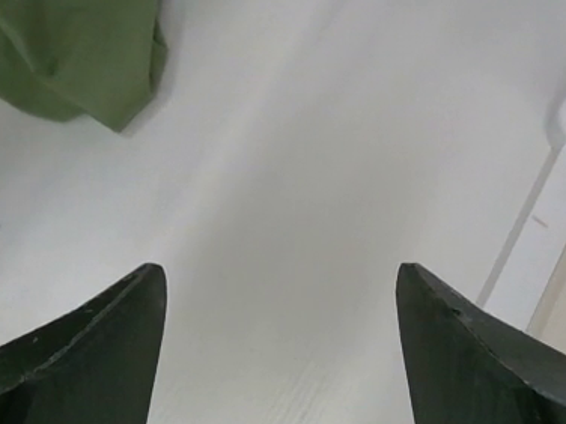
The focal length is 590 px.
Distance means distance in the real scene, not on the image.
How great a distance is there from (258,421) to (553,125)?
0.296 m

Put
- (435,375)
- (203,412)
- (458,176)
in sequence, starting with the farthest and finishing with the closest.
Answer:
1. (458,176)
2. (203,412)
3. (435,375)

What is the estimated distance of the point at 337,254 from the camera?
427 mm

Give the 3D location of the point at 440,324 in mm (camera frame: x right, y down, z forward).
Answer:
(29, 21, 108)

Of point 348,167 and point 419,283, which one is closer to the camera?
point 419,283

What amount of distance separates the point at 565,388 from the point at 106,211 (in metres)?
0.438

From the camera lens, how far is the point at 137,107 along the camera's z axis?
0.491 metres

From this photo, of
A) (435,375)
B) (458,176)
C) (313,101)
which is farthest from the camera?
(313,101)

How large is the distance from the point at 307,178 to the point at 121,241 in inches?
6.03

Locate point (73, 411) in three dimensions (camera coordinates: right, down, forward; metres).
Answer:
(-0.030, 0.029, 0.086)

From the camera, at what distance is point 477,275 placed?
1.324 feet

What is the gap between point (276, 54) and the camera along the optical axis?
49.9 cm

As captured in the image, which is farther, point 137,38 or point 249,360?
point 137,38

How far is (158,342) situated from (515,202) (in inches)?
13.39

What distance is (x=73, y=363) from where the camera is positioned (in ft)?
0.281

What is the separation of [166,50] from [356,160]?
20.3 centimetres

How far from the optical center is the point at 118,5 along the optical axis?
497 mm

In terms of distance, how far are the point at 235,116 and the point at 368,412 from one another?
24.9 centimetres

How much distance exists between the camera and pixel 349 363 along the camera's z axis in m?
0.399

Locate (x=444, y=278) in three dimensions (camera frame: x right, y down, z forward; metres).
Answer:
(0.112, 0.046, 0.407)

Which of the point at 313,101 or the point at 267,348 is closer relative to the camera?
the point at 267,348

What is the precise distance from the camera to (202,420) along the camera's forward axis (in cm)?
40.3

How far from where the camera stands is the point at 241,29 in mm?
515
